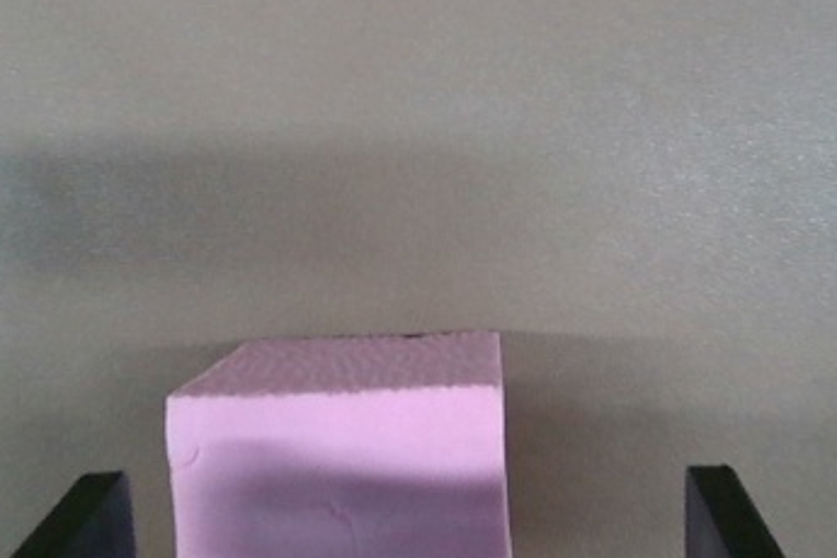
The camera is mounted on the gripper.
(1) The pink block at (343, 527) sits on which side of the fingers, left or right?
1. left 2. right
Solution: 1.
